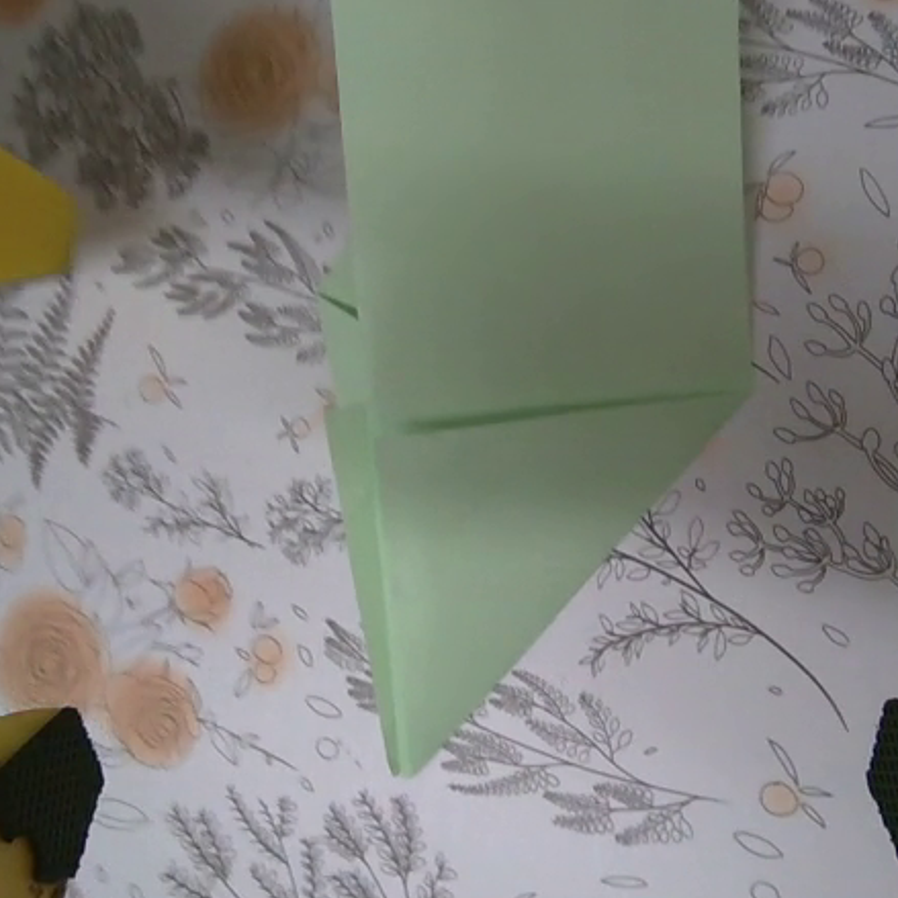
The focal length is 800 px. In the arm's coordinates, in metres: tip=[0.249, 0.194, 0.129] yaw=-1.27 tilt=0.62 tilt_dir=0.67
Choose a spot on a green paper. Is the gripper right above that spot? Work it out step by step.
Green paper: pixel (545, 152)
Spot straight below the gripper: (593, 631)
Offset right in the picture ≈ -0.004 m
Offset up in the picture ≈ 0.116 m
Picture right, in the arm's axes = (cos(yaw), sin(yaw)) = (cos(-1.27), sin(-1.27)) = (0.296, -0.955)
Picture up, in the arm's axes = (-sin(yaw), cos(yaw)) = (0.955, 0.296)
Move = offset right · picture right + offset up · picture up = -0.004 · (0.296, -0.955) + 0.116 · (0.955, 0.296) = (0.110, 0.038) m
Goal = tip + move = (0.249, 0.194) + (0.110, 0.038) = (0.359, 0.232) m
Distance to move = √(0.110² + 0.038²) = 0.116 m
Lined up (within 0.02 m)? 0.116 ≥ 0.02, so no
